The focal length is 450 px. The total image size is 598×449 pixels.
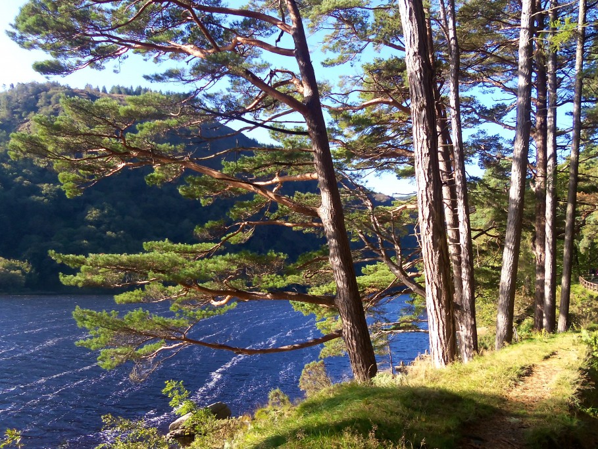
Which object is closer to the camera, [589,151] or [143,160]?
[143,160]

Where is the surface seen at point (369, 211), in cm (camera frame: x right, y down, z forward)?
(159, -29, 1016)

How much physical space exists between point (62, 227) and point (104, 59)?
4803 cm

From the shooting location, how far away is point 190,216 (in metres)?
54.6

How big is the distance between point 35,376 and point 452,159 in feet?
57.4

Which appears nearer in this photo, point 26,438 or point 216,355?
point 26,438

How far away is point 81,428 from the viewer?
43.6 ft

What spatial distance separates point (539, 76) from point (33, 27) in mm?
10133

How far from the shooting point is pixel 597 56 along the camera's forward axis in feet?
33.9

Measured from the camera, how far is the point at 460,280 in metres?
7.62

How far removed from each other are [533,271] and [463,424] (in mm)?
15223

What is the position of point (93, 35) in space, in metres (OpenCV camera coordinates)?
(-3.25, -2.97, 7.07)

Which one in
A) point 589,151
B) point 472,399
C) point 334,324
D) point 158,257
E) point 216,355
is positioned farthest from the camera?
point 216,355

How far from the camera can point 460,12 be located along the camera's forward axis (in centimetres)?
935

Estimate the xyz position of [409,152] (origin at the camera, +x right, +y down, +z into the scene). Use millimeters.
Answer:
(2370, -1544, 9679)

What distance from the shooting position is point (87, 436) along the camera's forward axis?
42.1 ft

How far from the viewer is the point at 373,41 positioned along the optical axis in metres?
9.12

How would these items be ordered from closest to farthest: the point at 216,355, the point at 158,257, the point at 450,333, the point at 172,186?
the point at 450,333 → the point at 158,257 → the point at 216,355 → the point at 172,186

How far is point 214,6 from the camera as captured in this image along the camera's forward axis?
714cm

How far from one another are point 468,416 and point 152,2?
22.1 feet

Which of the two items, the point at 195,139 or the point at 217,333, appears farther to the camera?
the point at 217,333

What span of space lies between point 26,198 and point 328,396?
5518 centimetres

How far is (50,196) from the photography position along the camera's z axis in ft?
166
